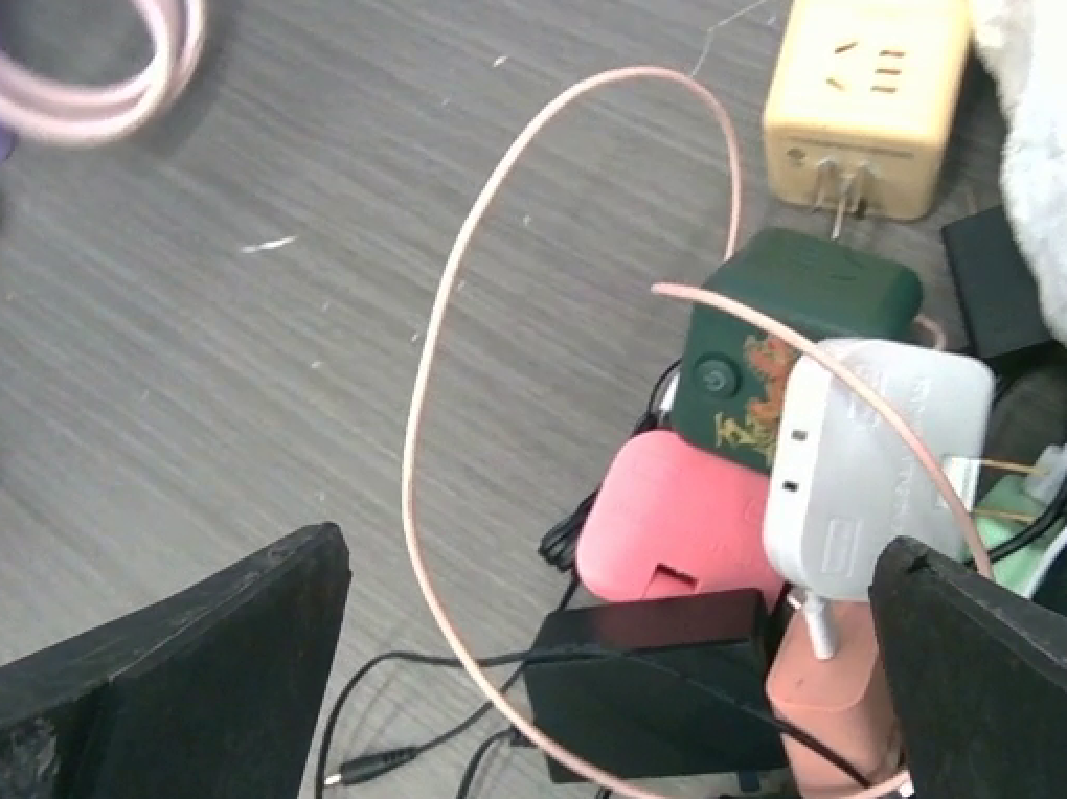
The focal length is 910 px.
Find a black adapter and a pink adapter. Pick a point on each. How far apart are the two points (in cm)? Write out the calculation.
Black adapter: at (649, 676), depth ≈ 25.2 cm
Pink adapter: at (674, 528), depth ≈ 28.3 cm
Difference in the image plane ≈ 4.0 cm
Depth difference = 28.3 - 25.2 = 3.1 cm
Distance = √(difference in the image plane² + depth difference²) = √(4.0² + 3.1²) = 5.1 cm
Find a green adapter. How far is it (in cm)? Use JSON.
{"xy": [833, 289], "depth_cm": 25.6}
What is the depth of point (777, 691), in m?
0.245
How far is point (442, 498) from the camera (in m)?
0.333
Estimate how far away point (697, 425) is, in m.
0.274
